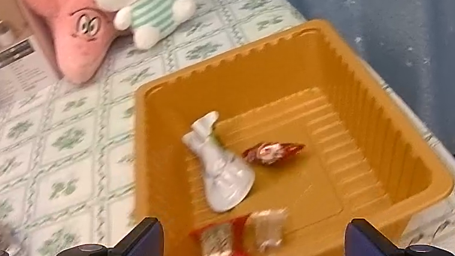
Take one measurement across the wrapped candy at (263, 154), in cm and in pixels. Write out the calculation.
Real size ≈ 5.0 cm
Endpoints: (241, 154), (297, 154)
Size in pixels = 297 - 241 = 56 px
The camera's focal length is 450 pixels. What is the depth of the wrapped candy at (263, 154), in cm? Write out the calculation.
Depth = focal length · real size / size in pixels = 450 · 5.0 / 56 = 40.2 cm
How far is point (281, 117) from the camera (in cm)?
46.2
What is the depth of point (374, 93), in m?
0.35
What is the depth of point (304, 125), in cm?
44.6
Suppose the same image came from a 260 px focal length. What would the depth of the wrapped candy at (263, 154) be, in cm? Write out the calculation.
Depth = focal length · real size / size in pixels = 260 · 5.0 / 56 = 23.2 cm
